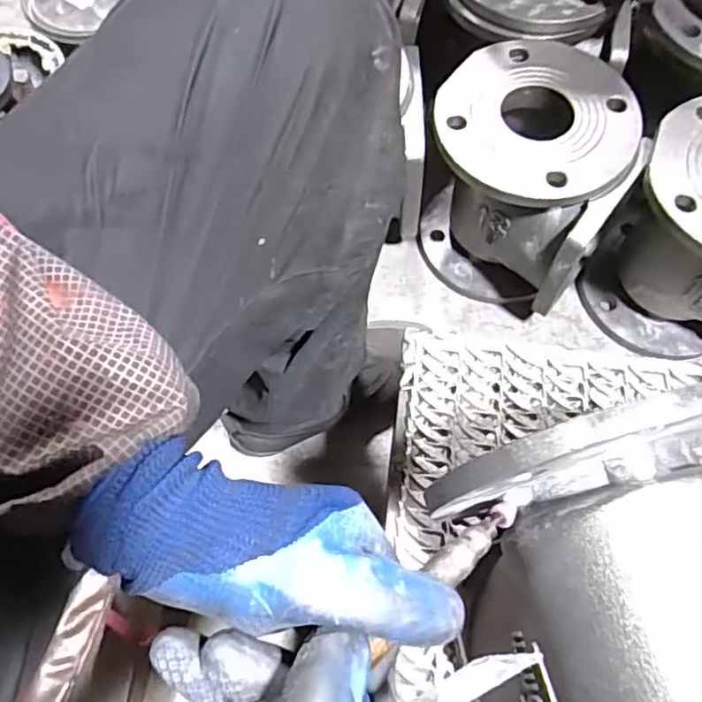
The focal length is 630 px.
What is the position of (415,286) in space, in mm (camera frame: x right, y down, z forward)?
(74, -74, 724)

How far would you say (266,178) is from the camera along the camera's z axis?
28.2cm

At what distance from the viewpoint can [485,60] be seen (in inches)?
23.30

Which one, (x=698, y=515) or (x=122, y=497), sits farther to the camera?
(x=698, y=515)

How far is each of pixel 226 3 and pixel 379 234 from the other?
0.411 ft

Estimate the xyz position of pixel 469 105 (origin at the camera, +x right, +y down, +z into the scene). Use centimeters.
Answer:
(10.7, -22.2, 57.2)

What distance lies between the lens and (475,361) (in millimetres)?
472

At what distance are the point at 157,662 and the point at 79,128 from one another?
222 mm

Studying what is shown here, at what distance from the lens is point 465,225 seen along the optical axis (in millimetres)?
670

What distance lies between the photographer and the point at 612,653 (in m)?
0.264

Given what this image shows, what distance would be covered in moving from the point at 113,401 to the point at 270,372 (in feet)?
0.756

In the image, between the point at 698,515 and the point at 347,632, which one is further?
the point at 698,515

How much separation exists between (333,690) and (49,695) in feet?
0.798

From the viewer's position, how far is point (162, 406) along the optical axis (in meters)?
0.239

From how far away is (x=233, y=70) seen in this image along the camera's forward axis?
0.260 meters

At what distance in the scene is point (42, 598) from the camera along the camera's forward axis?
28.3 centimetres

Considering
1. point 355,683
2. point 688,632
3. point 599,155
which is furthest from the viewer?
point 599,155

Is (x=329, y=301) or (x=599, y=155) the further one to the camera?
(x=599, y=155)

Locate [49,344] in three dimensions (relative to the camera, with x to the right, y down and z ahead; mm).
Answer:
(-107, -2, 224)

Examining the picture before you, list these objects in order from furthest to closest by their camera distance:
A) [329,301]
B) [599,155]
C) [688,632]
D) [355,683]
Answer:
[599,155] → [329,301] → [688,632] → [355,683]

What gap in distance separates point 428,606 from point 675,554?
0.110m

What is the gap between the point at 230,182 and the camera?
0.275 metres

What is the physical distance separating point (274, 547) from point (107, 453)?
6.9 centimetres
